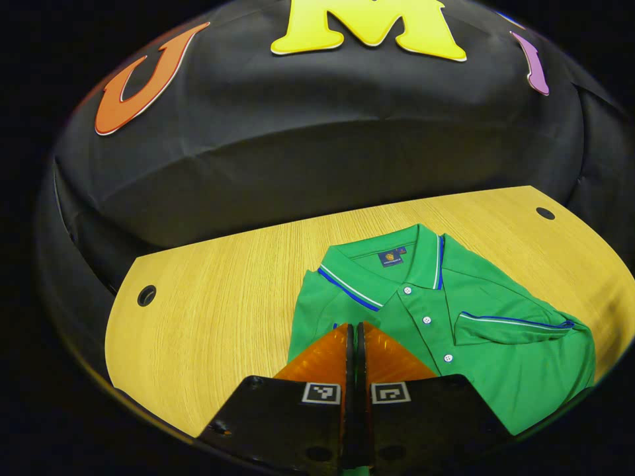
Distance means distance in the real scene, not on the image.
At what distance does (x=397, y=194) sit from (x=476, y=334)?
0.294 m

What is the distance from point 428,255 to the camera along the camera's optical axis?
0.227 meters

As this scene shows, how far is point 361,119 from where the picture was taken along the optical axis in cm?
26.1

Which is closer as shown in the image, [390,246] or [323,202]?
[390,246]

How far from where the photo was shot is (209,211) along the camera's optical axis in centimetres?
35.3

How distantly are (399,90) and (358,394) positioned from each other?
373 millimetres

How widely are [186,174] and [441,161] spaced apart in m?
0.448

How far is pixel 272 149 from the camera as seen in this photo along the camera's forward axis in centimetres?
28.8

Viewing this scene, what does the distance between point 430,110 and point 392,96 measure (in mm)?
72

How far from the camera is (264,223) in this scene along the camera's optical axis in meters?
0.380

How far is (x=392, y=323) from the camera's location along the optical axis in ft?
0.583

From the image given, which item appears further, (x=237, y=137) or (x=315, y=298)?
(x=237, y=137)

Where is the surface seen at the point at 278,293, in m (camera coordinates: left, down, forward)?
(0.047, 0.072, 0.236)

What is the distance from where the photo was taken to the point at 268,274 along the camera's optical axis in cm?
26.6

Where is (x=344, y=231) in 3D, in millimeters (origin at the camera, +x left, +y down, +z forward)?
(-41, -12, 316)

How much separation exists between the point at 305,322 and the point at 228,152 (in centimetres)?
28.9

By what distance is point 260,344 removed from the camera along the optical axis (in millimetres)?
181

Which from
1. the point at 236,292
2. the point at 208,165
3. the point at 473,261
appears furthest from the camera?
the point at 208,165

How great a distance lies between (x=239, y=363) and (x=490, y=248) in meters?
0.337

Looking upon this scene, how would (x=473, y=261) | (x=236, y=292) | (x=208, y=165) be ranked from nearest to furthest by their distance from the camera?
(x=473, y=261) < (x=236, y=292) < (x=208, y=165)

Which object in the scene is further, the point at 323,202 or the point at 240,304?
the point at 323,202

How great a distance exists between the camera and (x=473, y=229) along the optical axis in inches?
9.90

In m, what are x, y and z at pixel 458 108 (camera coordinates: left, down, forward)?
(-0.221, -0.256, 0.233)
